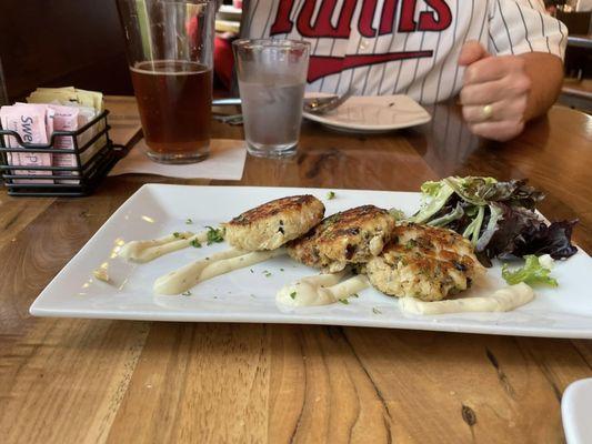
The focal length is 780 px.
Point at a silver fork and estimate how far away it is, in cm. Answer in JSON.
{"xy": [327, 102], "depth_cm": 92.1}
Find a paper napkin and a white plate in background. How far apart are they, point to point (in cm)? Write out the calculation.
Paper napkin: pixel (204, 169), depth ≈ 75.4 cm
White plate in background: pixel (372, 114), depth ≈ 90.3 cm
Gap in the image plane ≈ 19.2 cm
Depth gap = 90.3 - 75.4 = 14.9 cm
Total distance = sqrt(gap in the image plane^2 + depth gap^2) = sqrt(19.2^2 + 14.9^2) = 24.3 cm
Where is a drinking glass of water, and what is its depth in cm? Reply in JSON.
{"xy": [271, 93], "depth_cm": 77.9}
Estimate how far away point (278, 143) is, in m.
0.796
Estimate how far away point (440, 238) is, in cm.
56.6
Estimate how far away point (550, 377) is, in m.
0.495
